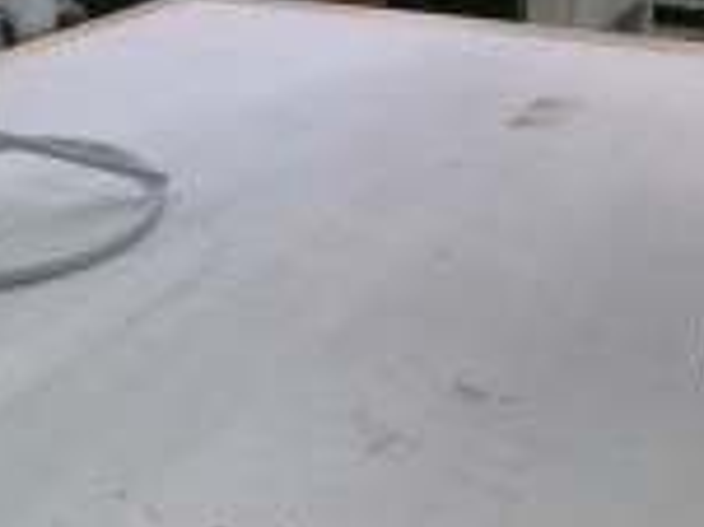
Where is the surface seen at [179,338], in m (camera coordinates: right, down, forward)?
(-0.051, 0.022, 0.297)

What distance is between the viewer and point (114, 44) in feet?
1.925

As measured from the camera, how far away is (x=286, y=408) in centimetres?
26.8

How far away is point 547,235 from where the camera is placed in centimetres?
36.6

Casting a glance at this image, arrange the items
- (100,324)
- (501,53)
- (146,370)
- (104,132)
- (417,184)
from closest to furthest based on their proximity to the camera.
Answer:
(146,370) < (100,324) < (417,184) < (104,132) < (501,53)

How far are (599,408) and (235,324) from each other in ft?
0.342

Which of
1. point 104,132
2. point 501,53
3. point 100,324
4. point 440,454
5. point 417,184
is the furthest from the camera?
point 501,53

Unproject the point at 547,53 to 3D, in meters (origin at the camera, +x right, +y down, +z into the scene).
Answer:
(0.109, -0.120, 0.586)

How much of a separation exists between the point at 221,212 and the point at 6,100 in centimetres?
18.2

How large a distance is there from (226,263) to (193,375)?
69mm

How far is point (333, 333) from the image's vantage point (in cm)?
30.3

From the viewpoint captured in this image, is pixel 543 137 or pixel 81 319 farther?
pixel 543 137

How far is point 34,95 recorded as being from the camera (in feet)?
1.636

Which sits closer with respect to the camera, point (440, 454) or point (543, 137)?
point (440, 454)

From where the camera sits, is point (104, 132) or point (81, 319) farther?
point (104, 132)

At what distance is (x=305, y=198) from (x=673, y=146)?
6.59 inches

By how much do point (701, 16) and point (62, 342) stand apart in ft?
10.474

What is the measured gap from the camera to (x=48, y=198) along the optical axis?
15.14 inches

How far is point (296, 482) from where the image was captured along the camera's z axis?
0.242 m

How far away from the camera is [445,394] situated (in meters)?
0.278

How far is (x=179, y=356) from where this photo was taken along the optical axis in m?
0.287

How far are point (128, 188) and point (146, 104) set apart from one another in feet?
0.340

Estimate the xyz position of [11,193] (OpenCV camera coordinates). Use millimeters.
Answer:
(-135, -27, 386)
